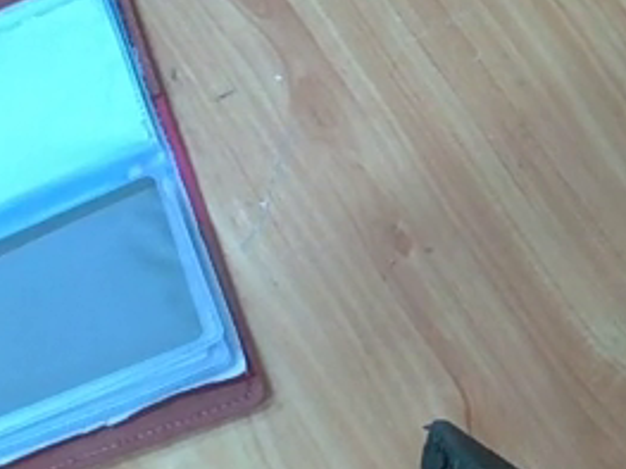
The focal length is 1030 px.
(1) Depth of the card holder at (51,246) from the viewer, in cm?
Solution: From the lens, the card holder at (51,246) is about 30.8 cm away.
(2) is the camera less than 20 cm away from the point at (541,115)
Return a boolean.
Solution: False
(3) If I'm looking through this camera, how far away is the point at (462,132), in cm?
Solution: The distance from the camera to the point at (462,132) is 30.7 cm.
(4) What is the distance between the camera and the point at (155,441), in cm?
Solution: The depth of the point at (155,441) is 30.0 cm.
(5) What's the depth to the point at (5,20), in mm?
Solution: Seen from the camera, the point at (5,20) lies at a depth of 327 mm.
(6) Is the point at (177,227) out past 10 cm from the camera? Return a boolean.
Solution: True
